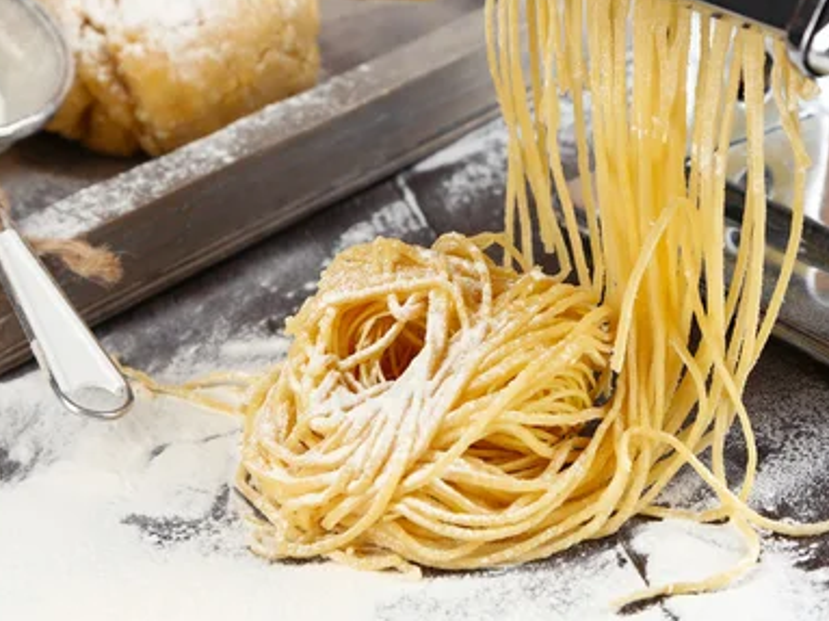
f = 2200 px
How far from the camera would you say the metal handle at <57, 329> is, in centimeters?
About 79.1 centimeters.
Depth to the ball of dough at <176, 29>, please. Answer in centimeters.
About 95.8 centimeters.
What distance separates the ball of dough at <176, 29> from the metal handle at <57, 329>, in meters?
About 0.212 meters.
